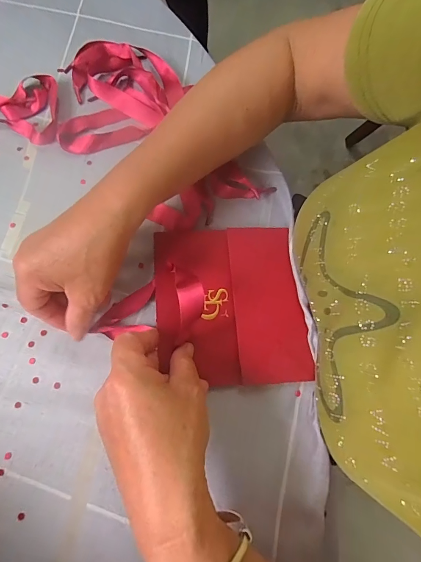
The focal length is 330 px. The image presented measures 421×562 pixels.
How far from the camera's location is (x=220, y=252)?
0.31m

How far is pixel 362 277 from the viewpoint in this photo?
9.61 inches

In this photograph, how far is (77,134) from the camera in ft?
1.09

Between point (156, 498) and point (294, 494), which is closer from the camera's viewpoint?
point (156, 498)

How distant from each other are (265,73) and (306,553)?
369 mm

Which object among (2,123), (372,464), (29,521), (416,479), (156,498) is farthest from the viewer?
(2,123)

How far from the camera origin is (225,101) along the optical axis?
9.29 inches

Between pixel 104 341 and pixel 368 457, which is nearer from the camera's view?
pixel 368 457

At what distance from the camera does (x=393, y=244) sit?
0.22 metres

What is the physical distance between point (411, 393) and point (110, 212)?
22.5 centimetres

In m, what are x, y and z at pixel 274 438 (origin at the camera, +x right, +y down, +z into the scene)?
(0.051, 0.127, 0.296)

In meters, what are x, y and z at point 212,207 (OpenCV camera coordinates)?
(0.001, -0.078, 0.328)

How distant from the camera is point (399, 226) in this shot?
0.707ft

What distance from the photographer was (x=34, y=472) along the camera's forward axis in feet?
0.91

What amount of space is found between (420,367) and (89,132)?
358mm

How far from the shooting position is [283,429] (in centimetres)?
29.8

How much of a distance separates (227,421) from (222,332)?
7.1cm

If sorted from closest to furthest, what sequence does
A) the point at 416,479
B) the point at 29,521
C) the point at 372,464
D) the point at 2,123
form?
1. the point at 416,479
2. the point at 372,464
3. the point at 29,521
4. the point at 2,123

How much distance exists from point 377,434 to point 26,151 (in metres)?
0.41

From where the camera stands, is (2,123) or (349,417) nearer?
(349,417)

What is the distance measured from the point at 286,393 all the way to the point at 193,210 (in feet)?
0.61

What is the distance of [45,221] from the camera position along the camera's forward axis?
0.32m

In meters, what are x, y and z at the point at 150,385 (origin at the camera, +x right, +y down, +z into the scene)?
(-0.039, 0.063, 0.213)
